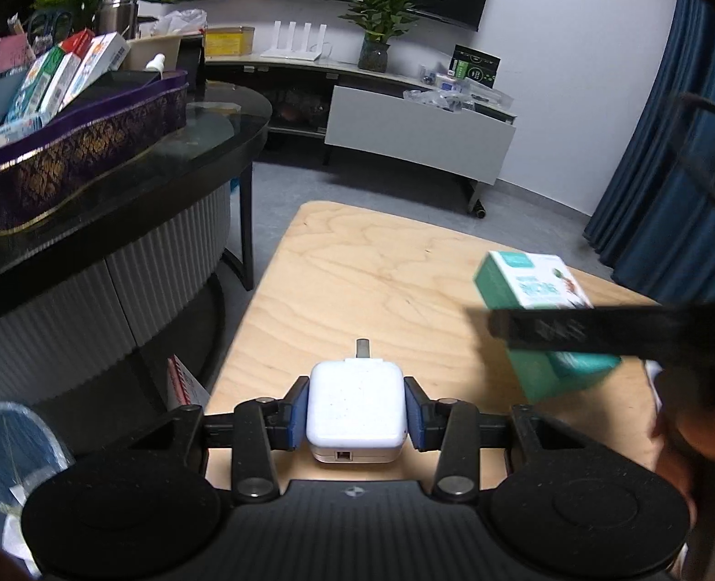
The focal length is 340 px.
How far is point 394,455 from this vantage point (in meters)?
0.124

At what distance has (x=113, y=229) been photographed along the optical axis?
189mm

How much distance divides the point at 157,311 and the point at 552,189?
1.806m

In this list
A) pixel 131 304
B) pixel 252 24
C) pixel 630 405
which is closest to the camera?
pixel 630 405

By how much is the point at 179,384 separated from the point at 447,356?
12.00 inches

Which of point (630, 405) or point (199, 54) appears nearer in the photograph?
point (630, 405)

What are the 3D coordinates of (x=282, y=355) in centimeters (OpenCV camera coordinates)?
(-4.5, 3.9, 19.8)

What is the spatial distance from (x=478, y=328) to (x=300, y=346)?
0.135 m

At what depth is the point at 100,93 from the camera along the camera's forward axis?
19.0 cm

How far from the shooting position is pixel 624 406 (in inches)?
8.36

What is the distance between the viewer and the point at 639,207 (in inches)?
43.68

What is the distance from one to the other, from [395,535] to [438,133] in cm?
114.2

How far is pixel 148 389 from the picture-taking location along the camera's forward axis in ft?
1.289

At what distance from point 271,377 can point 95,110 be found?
22.6 centimetres

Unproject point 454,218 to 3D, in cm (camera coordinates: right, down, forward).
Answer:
(36.9, -27.7, 124.8)

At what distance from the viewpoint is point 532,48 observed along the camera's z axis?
1070 millimetres

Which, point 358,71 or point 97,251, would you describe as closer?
point 97,251

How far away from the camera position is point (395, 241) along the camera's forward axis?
0.314m

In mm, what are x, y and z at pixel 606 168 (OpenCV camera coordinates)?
(1292, -653, 1343)

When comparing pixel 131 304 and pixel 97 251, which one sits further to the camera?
pixel 131 304

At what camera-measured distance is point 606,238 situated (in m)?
1.327

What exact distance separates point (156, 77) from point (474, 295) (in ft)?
1.151

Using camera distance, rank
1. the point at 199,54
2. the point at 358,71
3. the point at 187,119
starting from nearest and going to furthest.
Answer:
1. the point at 187,119
2. the point at 199,54
3. the point at 358,71
